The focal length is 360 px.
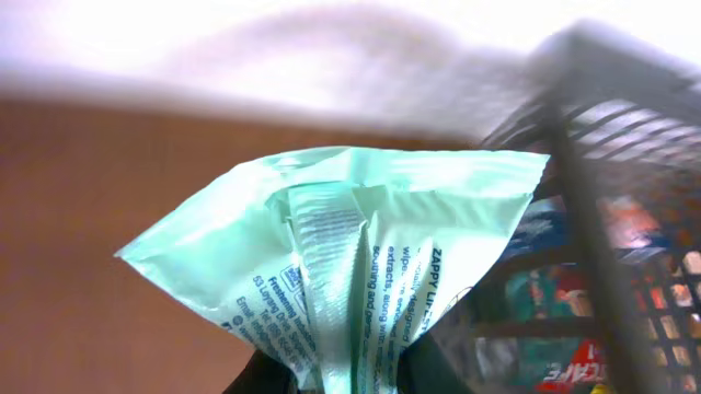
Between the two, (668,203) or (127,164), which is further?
(668,203)

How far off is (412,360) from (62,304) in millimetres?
333

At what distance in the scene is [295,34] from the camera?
0.32 metres

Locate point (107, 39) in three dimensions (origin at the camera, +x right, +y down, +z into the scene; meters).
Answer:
(-0.206, -0.134, 0.299)

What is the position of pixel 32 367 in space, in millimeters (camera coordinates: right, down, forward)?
(-238, 127, 264)

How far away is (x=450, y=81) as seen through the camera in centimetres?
41.3

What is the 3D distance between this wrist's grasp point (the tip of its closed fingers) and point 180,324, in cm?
27.5

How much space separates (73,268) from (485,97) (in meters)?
0.47

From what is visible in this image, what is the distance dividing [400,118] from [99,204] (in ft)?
1.16

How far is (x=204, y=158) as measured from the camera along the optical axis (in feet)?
1.24

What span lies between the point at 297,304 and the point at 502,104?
0.48 meters

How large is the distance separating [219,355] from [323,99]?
29.0 cm

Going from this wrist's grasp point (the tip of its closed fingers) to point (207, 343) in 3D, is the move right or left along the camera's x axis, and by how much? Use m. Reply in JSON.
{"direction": "left", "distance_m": 0.127}

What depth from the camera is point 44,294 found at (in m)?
0.28

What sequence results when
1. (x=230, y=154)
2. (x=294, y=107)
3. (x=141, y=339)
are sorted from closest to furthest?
(x=141, y=339) < (x=230, y=154) < (x=294, y=107)

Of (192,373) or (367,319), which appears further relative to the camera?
(192,373)

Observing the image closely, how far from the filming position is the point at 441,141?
54.2 centimetres

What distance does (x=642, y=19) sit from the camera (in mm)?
354

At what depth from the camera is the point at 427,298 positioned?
0.07 meters

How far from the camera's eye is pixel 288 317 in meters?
0.07

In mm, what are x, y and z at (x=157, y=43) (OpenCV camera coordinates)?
(-169, -135, 308)

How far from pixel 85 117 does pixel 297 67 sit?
0.695 feet

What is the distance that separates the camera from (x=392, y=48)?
35.2 centimetres

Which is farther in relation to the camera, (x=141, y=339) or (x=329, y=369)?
(x=141, y=339)

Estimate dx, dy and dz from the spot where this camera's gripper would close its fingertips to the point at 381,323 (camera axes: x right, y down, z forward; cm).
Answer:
(0.7, -0.9, -2.4)

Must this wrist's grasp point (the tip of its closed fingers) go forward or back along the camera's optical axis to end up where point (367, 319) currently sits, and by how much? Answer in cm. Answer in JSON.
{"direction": "back", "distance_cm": 2.4}

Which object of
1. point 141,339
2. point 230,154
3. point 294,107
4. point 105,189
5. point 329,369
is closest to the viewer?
point 329,369
